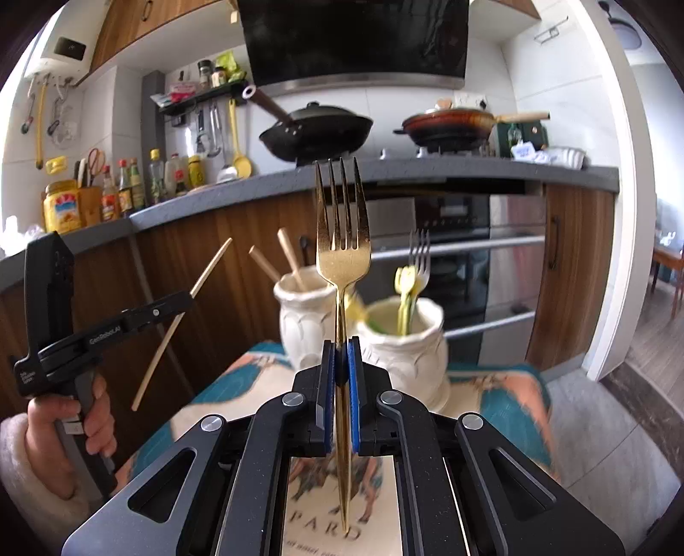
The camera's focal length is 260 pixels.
Q1. the depth at point column 196, row 170? (Unit: cm) Number only.
A1. 89.1

Q2. How far into the scene is point column 353, row 128, counting from the camera? (Unit: cm) Number only.
A2. 65.9

Q3. How far away from the viewer does point column 533, row 365 sit? (Unit: cm) Number only.
A3. 69.7

Q4. depth of point column 399, row 229
(Unit: cm) Number only.
A4. 52.9

Q5. Next, the distance between point column 488, row 256 and point column 196, row 170. (Unit: cm) Number only.
A5. 108.0

Q6. depth from camera for point column 252, row 196
(Unit: cm) Number only.
A6. 46.6

Q7. Now find how far point column 138, row 372 is from point column 399, row 229. (Unit: cm) Number only.
A7. 68.7

